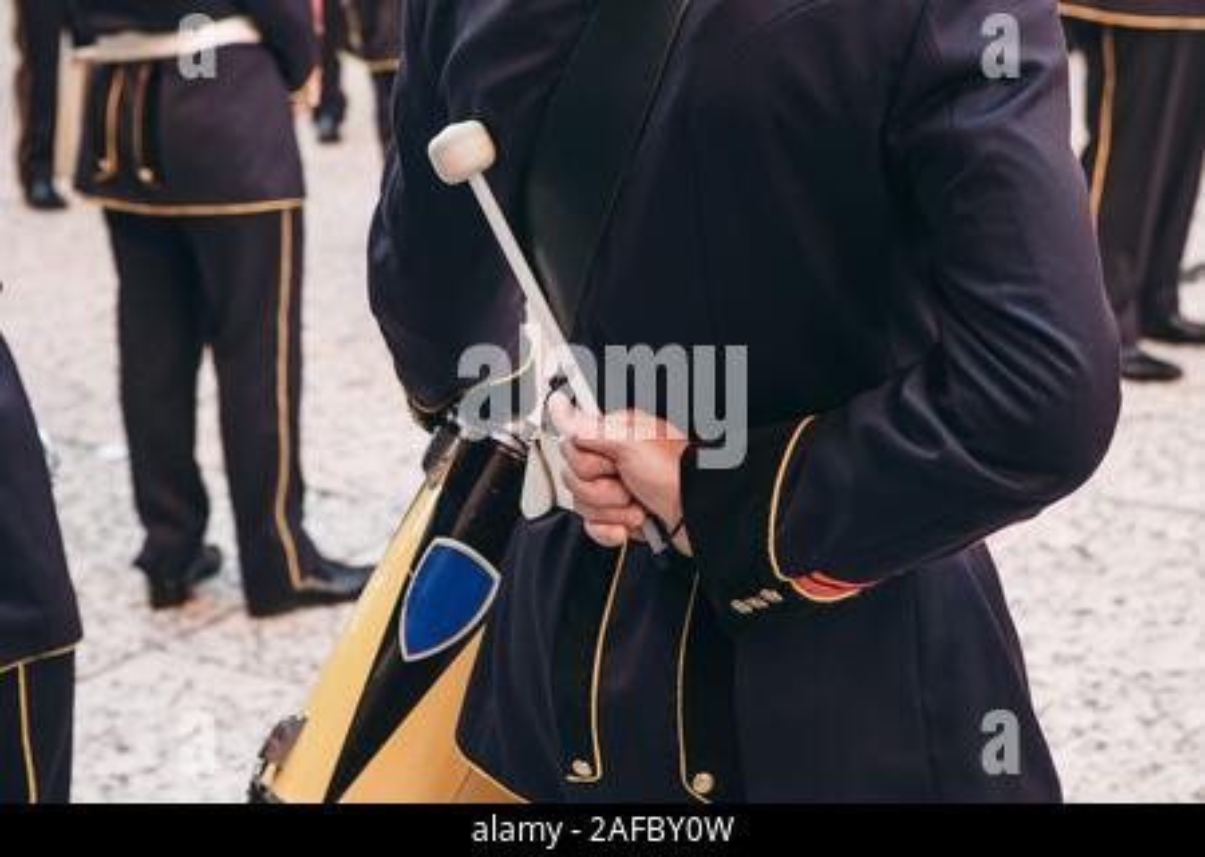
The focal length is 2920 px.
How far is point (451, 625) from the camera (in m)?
2.679
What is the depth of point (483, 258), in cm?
258.5
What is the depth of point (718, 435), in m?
2.348
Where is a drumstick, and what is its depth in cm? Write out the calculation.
Position in the image: (467, 170)
Endpoints: (451, 127), (660, 550)
Span in the image = √((660 − 451)² + (550 − 127)²) = 472 px
Actual span ≈ 37.3 cm
Depth = focal length × actual span / span in the image = 2920 × 37.3 / 472 = 230.8 cm
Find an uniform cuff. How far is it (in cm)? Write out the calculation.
Position in the image: (753, 531)
Endpoints: (751, 432), (764, 617)
Span in the image = √((764 − 751)² + (617 − 432)²) = 185 px
Actual span ≈ 14.7 cm
Depth = focal length × actual span / span in the image = 2920 × 14.7 / 185 = 232.0 cm
